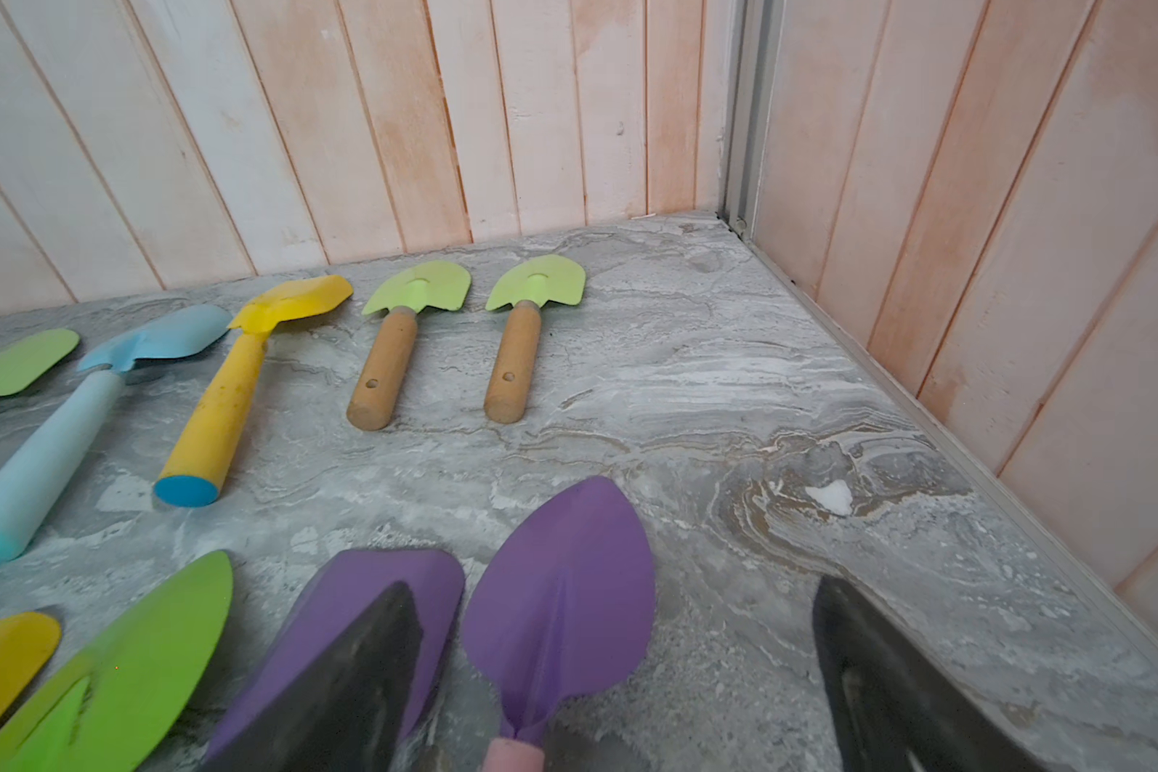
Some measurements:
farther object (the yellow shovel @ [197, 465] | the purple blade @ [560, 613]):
the yellow shovel
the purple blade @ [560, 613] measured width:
7.7 centimetres
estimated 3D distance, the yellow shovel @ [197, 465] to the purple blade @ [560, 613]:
20.0 centimetres
